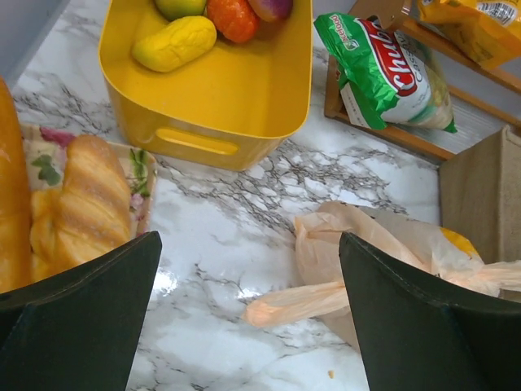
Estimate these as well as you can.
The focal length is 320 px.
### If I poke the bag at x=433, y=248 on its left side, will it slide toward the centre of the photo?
no

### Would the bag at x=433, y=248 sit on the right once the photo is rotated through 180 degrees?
no

